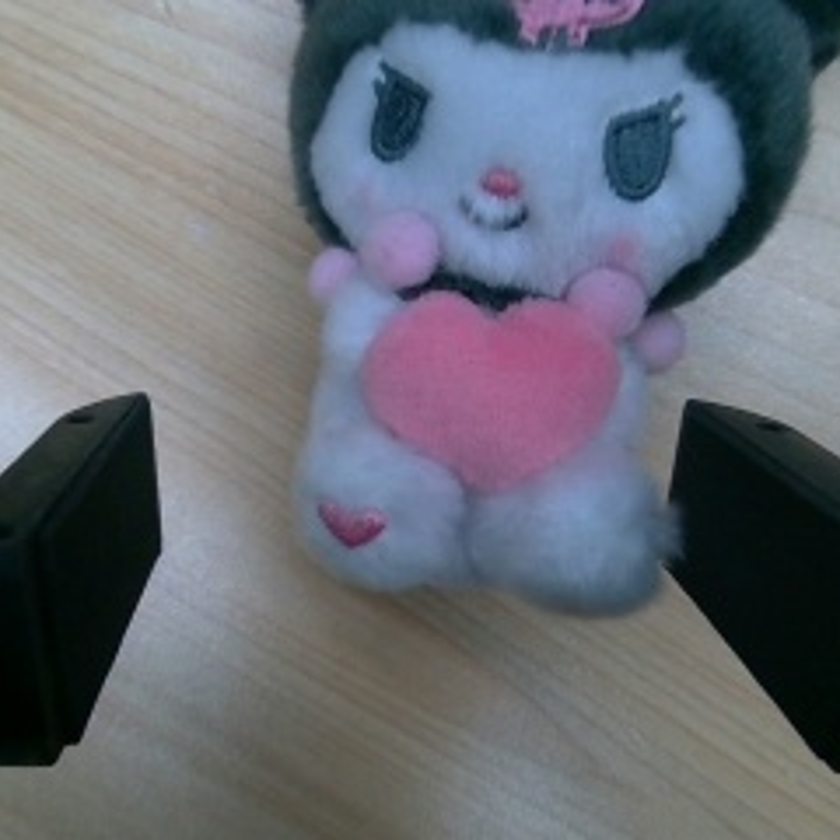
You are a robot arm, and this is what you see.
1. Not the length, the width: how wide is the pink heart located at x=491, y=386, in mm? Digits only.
26
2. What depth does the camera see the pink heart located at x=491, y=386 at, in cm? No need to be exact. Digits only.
9
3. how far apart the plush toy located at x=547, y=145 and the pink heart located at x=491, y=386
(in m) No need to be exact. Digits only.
0.03
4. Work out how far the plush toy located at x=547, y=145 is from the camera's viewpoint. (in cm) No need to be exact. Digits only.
10
